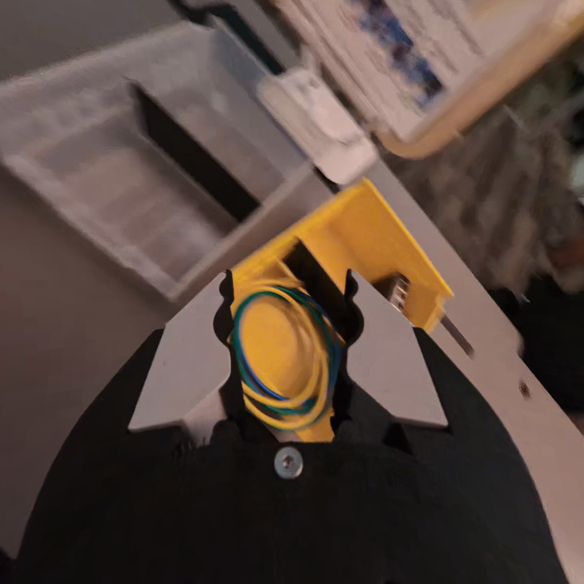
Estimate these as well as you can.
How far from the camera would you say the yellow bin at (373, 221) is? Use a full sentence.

By my estimate, the yellow bin at (373, 221) is 38.2 centimeters from the camera.

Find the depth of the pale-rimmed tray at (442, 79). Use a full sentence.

The photo places the pale-rimmed tray at (442, 79) at a depth of 29.4 centimeters.

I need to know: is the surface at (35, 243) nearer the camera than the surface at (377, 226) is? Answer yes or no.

yes

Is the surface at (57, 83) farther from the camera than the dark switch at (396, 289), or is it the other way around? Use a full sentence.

When the surface at (57, 83) and the dark switch at (396, 289) are compared by camera distance, the farther is the dark switch at (396, 289).

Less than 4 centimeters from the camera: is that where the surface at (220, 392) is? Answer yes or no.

no

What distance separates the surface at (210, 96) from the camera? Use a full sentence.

The camera is separated from the surface at (210, 96) by 40.0 centimeters.

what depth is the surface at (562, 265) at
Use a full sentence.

Seen from the camera, the surface at (562, 265) lies at a depth of 224.8 centimeters.

